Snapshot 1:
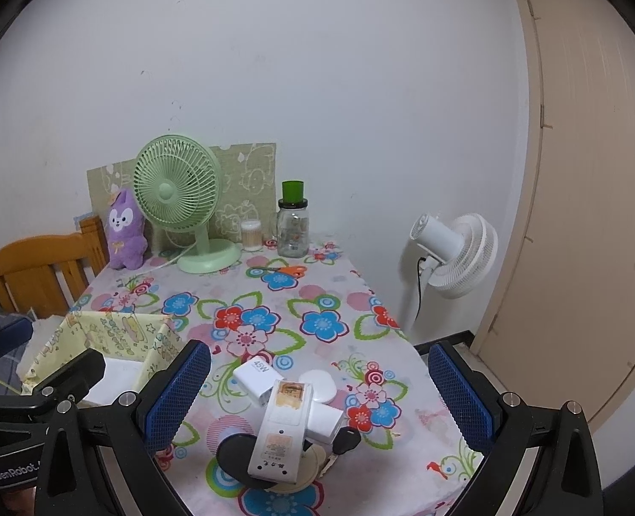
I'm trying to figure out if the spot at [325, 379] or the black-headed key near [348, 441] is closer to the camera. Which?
black-headed key near [348, 441]
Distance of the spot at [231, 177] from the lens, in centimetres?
66.9
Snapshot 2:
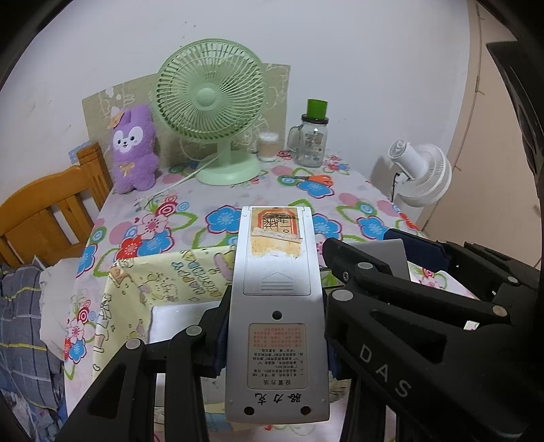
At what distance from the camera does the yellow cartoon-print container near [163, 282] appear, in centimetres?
20.0
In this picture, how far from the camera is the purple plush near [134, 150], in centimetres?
38.0
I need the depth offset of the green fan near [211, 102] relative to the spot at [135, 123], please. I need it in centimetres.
-7.9
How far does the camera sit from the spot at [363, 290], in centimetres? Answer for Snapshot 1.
52.5
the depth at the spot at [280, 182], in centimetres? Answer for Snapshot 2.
47.6
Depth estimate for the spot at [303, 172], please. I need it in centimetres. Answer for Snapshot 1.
71.1
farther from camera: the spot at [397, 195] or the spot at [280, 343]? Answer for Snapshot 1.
spot at [397, 195]
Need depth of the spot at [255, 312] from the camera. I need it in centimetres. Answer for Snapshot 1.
45.4
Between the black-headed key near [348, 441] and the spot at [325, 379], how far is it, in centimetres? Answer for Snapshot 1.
8.8
